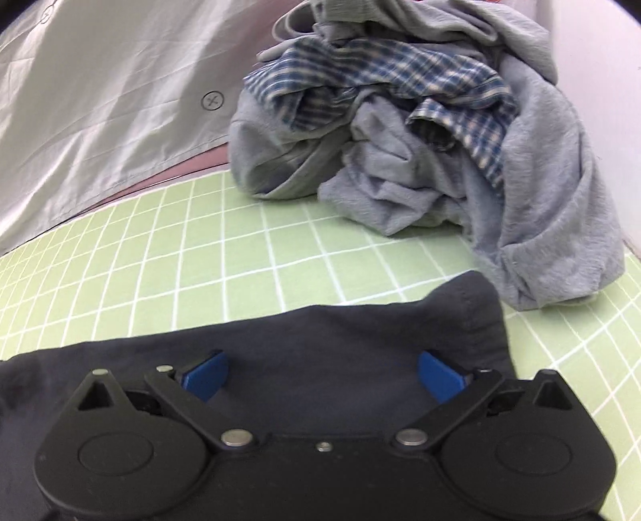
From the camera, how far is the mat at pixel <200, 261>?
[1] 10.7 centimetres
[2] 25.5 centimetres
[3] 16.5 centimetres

2

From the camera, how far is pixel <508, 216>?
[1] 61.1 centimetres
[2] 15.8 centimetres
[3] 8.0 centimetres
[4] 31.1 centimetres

2

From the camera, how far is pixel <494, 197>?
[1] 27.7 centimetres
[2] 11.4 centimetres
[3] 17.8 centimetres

3

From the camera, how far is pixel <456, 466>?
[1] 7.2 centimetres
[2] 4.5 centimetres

2

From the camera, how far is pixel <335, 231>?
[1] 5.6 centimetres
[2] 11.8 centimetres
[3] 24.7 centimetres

3

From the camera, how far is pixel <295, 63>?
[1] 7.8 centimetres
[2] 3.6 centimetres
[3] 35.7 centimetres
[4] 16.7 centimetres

4

